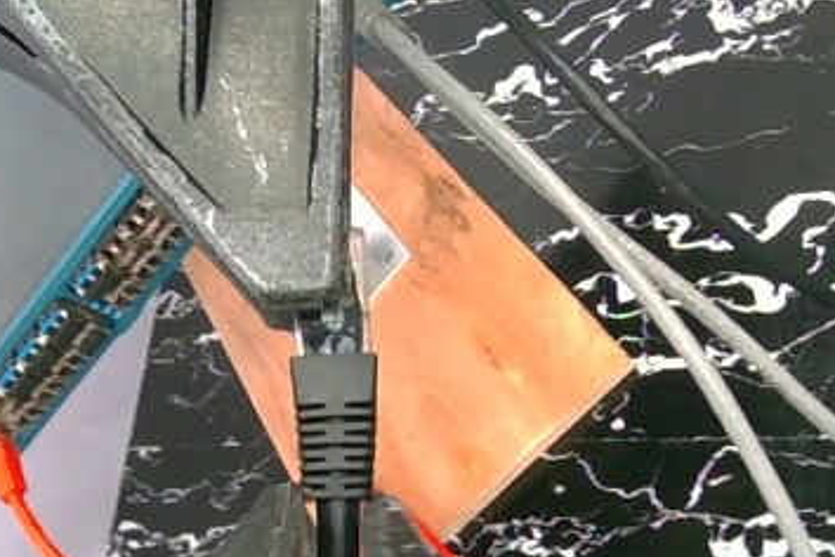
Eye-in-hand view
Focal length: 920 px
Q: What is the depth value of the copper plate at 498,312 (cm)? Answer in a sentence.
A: The copper plate at 498,312 appears at a camera distance of 56.8 cm.
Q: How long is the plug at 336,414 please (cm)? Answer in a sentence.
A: Lengthwise, the plug at 336,414 comes in at around 2.1 cm.
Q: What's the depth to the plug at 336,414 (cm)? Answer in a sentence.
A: The range from the camera to the plug at 336,414 is 13.6 cm.
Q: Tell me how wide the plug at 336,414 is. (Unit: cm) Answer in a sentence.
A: For the plug at 336,414, the width is 1.2 cm.
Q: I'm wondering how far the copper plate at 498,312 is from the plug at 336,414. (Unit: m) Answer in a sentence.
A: The distance from the plug at 336,414 to the copper plate at 498,312 is 0.446 m.
